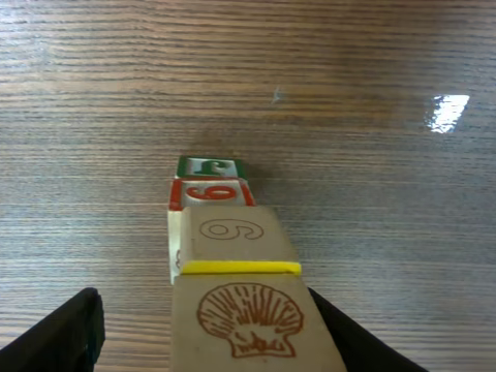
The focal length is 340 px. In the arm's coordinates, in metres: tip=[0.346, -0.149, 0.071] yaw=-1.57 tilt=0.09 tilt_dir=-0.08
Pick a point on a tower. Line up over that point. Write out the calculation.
Tower: pixel (216, 243)
Where the gripper would land: (198, 194)
Error right in the image: about 0.005 m
Error up in the image: about 0.020 m (as if seen from straight overhead; perspective puts the point's pixel below the landing spot)
Image right, in the arm's axes = (cos(yaw), sin(yaw)) = (cos(-1.57), sin(-1.57)) = (0.001, -1.000)
Image up, in the arm's axes = (-sin(yaw), cos(yaw)) = (1.000, 0.001)
Move = error right * image right + error up * image up = 0.005 * (0.001, -1.000) + 0.020 * (1.000, 0.001) = (0.020, -0.005) m
New position = tip + move = (0.346, -0.149) + (0.020, -0.005) = (0.366, -0.154) m
Length of the move = sqrt(0.020^2 + (-0.005)^2) = 0.021 m
Lined up before the move (within 0.02 m)? 0.021 >= 0.02, so no
